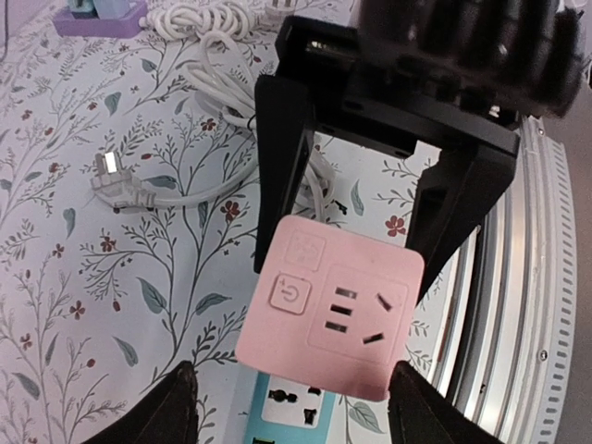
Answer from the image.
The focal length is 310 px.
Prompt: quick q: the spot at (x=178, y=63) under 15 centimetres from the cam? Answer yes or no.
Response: no

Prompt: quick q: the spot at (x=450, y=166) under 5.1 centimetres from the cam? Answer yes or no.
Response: no

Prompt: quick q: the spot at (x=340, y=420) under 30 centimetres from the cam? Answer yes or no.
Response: yes

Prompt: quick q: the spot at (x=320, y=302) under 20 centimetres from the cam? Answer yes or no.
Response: yes

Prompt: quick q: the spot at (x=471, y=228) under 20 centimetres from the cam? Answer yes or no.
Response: yes

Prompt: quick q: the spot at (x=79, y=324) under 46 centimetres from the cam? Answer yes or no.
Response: yes

